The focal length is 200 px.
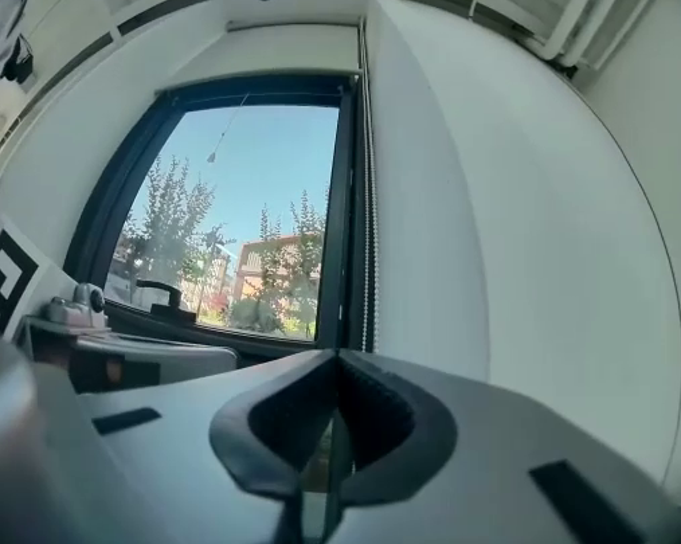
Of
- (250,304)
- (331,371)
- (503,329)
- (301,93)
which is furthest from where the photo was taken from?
(301,93)

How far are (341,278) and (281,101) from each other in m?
0.59

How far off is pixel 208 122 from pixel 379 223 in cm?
64.8

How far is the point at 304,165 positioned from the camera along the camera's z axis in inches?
18.23

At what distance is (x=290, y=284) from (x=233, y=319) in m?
0.14

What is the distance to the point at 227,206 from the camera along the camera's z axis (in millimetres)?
431

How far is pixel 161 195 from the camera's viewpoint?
0.43 metres

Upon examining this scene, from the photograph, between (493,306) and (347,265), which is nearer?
(493,306)

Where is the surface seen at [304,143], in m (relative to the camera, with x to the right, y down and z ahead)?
(-0.098, -0.346, 0.480)

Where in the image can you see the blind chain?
[371, 223]

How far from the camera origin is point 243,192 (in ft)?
1.44

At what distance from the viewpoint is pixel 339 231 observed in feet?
1.20

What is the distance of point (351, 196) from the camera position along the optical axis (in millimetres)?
392

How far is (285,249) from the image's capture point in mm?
415

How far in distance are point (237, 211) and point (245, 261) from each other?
0.13 m

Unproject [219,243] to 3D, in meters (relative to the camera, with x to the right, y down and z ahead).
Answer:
(-0.270, -0.059, 0.411)

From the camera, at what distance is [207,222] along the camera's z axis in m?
0.42

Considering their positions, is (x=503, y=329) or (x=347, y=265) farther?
(x=347, y=265)
